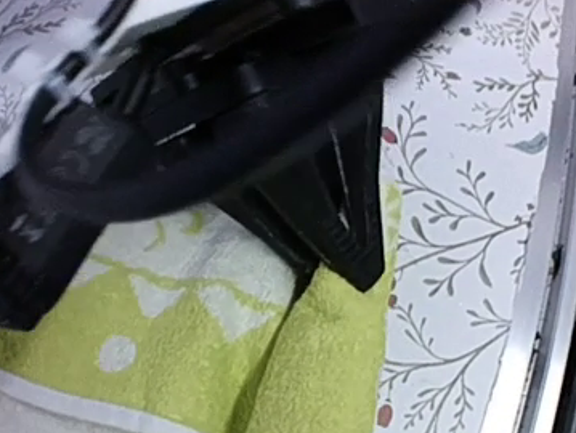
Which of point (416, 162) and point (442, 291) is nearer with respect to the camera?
point (442, 291)

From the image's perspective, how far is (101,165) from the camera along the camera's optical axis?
10.4 centimetres

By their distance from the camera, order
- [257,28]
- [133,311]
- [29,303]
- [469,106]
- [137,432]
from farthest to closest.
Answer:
[469,106], [133,311], [137,432], [257,28], [29,303]

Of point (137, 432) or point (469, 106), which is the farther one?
point (469, 106)

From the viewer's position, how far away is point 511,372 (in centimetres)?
19.9

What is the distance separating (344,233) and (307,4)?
3.09 inches

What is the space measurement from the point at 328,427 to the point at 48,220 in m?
0.095

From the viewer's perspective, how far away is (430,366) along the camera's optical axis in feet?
0.636

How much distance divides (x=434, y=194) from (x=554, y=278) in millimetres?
72

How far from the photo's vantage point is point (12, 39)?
274 mm

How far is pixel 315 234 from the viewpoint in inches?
6.54

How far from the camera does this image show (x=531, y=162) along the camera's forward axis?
9.84 inches

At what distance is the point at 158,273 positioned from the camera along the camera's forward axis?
0.193 meters

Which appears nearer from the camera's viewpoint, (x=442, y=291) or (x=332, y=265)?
(x=332, y=265)

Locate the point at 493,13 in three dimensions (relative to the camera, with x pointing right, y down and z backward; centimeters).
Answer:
(12.7, -12.9, -31.2)

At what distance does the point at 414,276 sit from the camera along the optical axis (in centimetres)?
21.3

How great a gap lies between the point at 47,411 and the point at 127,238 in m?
0.071

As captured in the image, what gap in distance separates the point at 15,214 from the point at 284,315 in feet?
0.354

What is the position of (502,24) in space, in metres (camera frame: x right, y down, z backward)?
(0.131, -0.121, -0.308)

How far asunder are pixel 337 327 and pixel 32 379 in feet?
0.340

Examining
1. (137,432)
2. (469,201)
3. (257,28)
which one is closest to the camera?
(257,28)

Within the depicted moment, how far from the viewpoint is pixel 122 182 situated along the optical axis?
9.8 centimetres

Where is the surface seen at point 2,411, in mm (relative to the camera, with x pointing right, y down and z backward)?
(-98, 64, -161)
